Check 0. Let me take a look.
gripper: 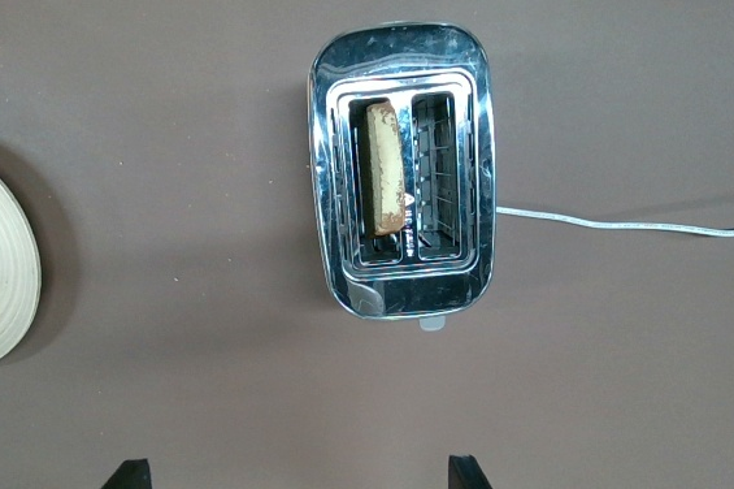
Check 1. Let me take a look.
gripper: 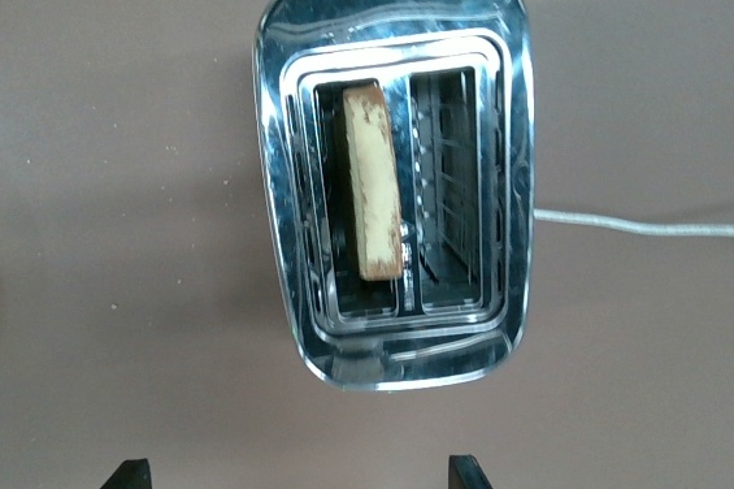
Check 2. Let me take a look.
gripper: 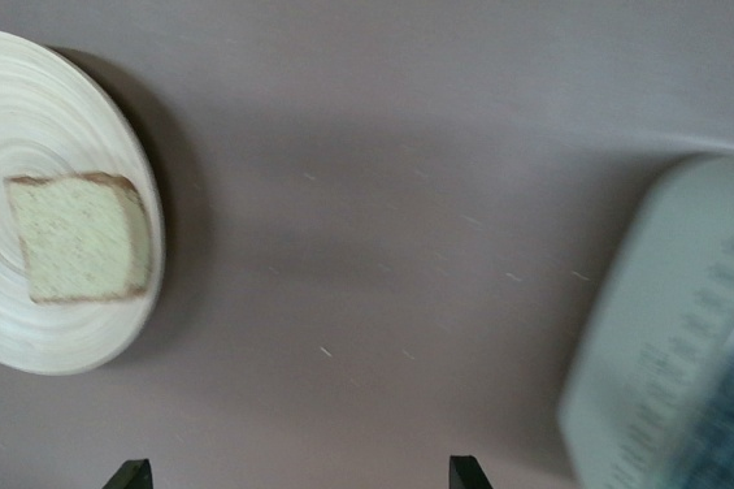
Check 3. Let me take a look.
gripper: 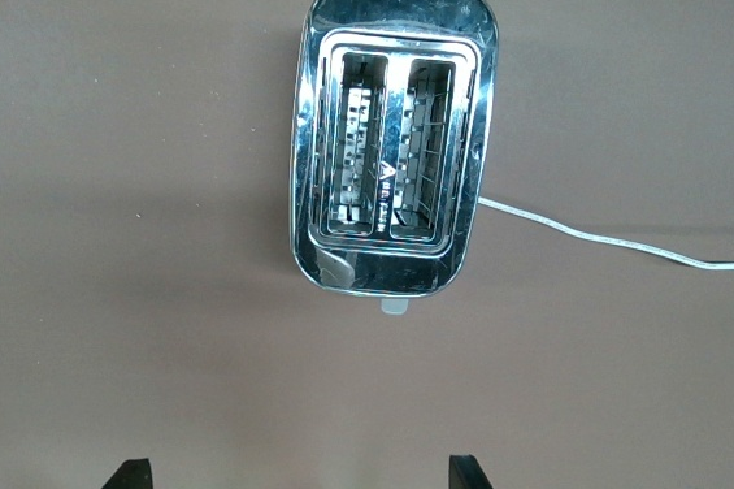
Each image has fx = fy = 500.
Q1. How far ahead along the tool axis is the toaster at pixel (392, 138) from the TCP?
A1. 249mm along the approach axis.

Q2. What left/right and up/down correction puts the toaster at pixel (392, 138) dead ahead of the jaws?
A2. Translate 59mm right and 145mm up.

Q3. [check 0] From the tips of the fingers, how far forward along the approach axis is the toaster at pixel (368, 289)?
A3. About 286mm.

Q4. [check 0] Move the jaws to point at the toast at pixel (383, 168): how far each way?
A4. Shift it 51mm right and 121mm up.

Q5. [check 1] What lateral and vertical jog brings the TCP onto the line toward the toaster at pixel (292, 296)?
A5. It needs 13mm left and 34mm up.

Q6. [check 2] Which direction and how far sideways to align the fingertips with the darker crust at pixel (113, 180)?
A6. That's 168mm left.

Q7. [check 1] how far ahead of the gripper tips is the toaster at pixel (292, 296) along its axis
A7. 153mm along the approach axis.

